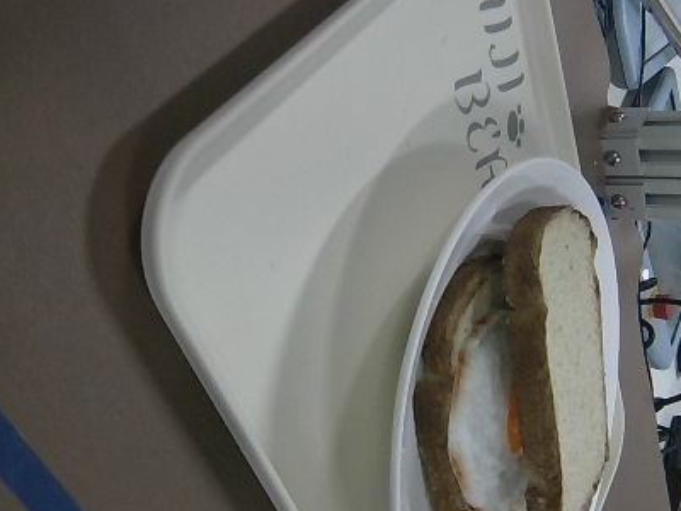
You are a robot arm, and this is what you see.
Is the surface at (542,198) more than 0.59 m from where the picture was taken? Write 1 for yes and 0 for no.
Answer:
0
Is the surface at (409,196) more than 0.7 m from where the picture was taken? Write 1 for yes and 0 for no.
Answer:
0
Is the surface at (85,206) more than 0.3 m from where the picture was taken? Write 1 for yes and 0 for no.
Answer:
0
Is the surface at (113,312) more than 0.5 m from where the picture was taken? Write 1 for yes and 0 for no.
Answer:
0
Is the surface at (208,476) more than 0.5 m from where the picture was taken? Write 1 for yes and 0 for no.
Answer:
0
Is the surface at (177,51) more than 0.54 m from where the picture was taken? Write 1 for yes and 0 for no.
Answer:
0
